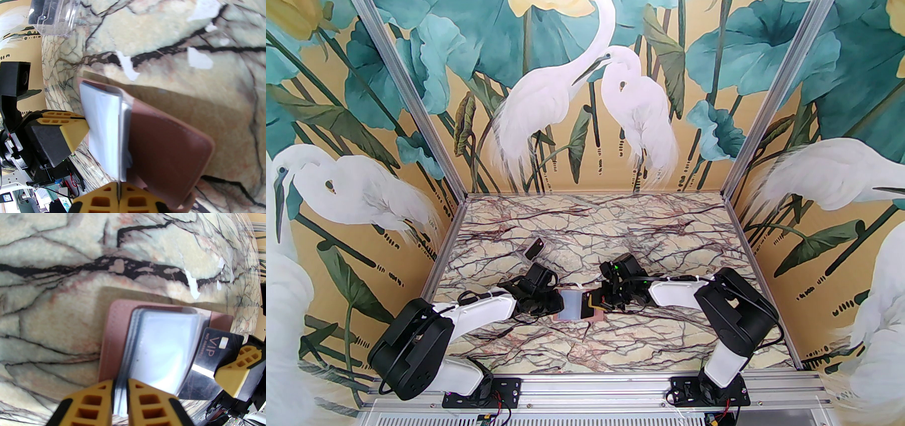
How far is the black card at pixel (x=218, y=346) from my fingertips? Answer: 98 millimetres
